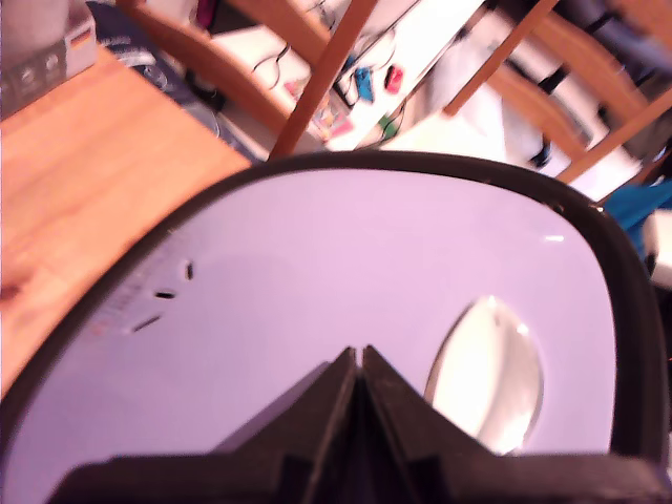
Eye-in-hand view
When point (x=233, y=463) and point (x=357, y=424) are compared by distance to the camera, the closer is point (x=233, y=463).
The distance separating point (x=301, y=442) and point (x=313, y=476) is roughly 1.0 centimetres.
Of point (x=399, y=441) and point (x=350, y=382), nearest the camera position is point (x=399, y=441).
